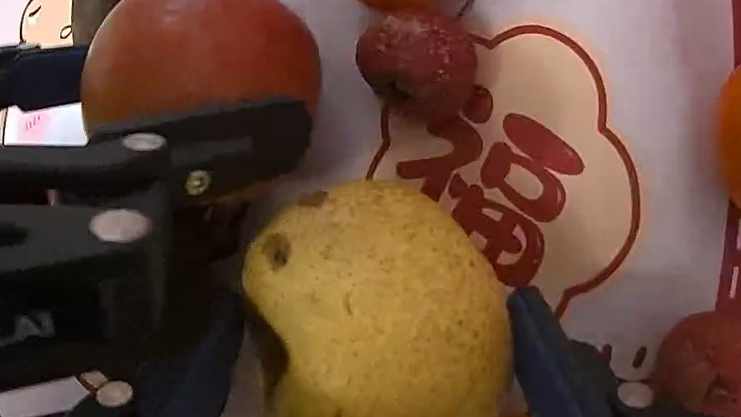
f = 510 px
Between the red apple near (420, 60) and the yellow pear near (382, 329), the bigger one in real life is the yellow pear.
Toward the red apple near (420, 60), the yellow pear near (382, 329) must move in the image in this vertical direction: up.
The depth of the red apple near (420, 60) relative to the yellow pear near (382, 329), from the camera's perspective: farther.
